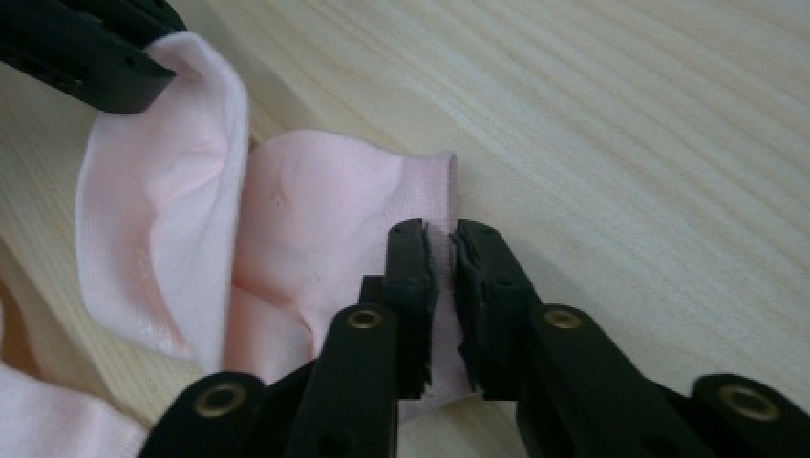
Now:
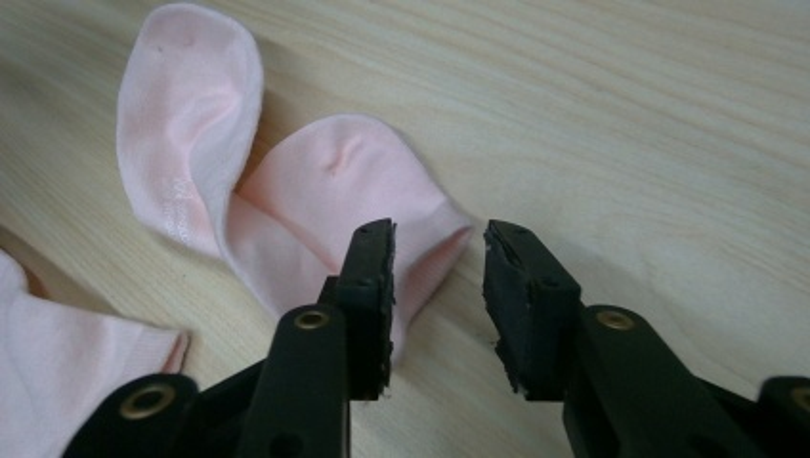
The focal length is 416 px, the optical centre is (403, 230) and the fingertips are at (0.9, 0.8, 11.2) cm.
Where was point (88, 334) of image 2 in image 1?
[67, 423]
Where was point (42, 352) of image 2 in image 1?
[4, 442]
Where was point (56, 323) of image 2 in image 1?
[27, 406]
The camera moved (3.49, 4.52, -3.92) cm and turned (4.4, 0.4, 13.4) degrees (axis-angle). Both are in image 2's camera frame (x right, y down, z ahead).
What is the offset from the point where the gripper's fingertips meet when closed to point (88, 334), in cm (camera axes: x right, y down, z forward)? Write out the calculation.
In image 1: (67, 423)
Lens distortion: small
With the camera's turn undone = (67, 423) rotated by (-4.4, -0.4, -13.4) degrees = (107, 543)
Disparity in y = 543 - 334 = 209 px
Pixels from centre = 543 - 230 = 313 px
Depth = (focal length × move down - pixels from centre × move ahead) / disparity = (416 × 4.52 - 313 × (-3.92)) / 209 = (1880.32 - (-1226.96)) / 209 = 3107.28 / 209 = 14.9 cm
Right of the camera = (x - centre x) × depth / focal length = (88 - 403) × 14.9 / 416 = -11.3 cm
Down from the camera = (y - centre y) × depth / focal length = (334 - 230) × 14.9 / 416 = 3.7 cm
Offset = (right, down, depth) - fingertips = (-11.3, 3.7, 14.9) - (0.9, 0.8, 11.2) = (-12.2, 2.9, 3.7) cm
Would closing now pinch that exact spot? no
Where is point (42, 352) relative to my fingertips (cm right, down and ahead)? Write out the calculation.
In image 1: (4, 442)
Lens distortion: small
With the camera's turn undone = (4, 442) rotated by (-4.4, -0.4, -13.4) degrees = (45, 580)
Disparity in y = 580 - 352 = 228 px
Pixels from centre = 580 - 230 = 350 px
Depth = (focal length × move down - pixels from centre × move ahead) / disparity = (416 × 4.52 - 350 × (-3.92)) / 228 = (1880.32 - (-1372)) / 228 = 3252.32 / 228 = 14.3 cm
Right of the camera = (x - centre x) × depth / focal length = (42 - 403) × 14.3 / 416 = -12.4 cm
Down from the camera = (y - centre y) × depth / focal length = (352 - 230) × 14.3 / 416 = 4.2 cm
Offset = (right, down, depth) - fingertips = (-12.4, 4.2, 14.3) - (0.9, 0.8, 11.2) = (-13.3, 3.4, 3.1) cm
Would closing now pinch that exact spot? no
